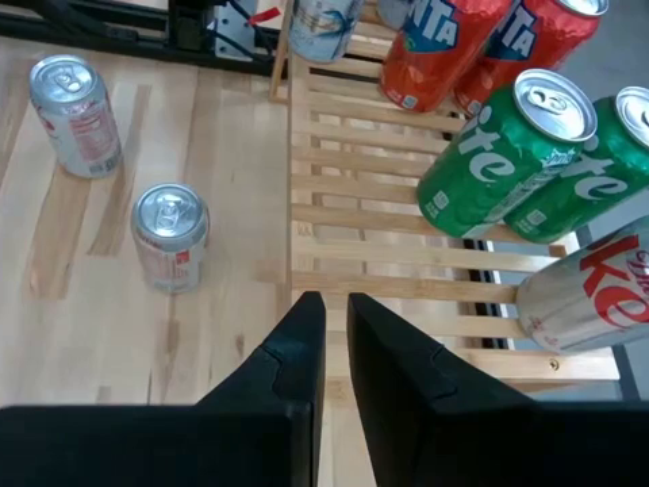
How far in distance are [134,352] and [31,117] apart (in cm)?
30.0

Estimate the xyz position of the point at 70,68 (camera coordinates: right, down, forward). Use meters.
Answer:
(-0.228, -0.157, 0.380)

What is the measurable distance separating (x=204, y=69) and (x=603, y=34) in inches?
106.44

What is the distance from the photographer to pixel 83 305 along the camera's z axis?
41.5cm

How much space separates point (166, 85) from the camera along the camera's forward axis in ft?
1.801

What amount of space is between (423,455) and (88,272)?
0.444m

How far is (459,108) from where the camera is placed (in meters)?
0.413

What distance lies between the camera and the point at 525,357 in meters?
0.325

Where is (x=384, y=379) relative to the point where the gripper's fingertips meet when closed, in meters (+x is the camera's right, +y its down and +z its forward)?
(0.005, 0.006, -0.034)

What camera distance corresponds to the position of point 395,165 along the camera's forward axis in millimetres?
372

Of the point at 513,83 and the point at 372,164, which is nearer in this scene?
the point at 513,83

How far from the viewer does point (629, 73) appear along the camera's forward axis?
93.13 inches

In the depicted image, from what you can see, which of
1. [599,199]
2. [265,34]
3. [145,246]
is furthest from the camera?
[265,34]

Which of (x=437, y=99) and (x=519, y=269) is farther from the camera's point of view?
(x=437, y=99)

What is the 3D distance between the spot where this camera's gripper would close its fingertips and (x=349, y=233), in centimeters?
22.5

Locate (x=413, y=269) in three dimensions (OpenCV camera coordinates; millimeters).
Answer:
(66, 20, 337)

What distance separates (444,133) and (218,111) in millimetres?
292

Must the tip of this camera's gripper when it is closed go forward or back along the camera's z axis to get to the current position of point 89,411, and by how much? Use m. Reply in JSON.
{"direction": "back", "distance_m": 0.075}

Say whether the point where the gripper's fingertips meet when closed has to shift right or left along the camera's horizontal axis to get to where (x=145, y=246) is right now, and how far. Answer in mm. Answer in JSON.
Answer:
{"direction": "left", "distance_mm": 151}

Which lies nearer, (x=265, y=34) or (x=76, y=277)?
(x=76, y=277)

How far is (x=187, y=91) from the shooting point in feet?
1.815

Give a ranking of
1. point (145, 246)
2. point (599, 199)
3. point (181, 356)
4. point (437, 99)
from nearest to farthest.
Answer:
1. point (599, 199)
2. point (145, 246)
3. point (437, 99)
4. point (181, 356)

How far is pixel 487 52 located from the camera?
0.365 meters

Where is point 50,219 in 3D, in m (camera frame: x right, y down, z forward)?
(-0.284, -0.024, 0.439)

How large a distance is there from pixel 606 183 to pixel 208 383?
36.3 centimetres

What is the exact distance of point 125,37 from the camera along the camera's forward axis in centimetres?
53.6

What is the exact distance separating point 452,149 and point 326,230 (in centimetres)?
10.5
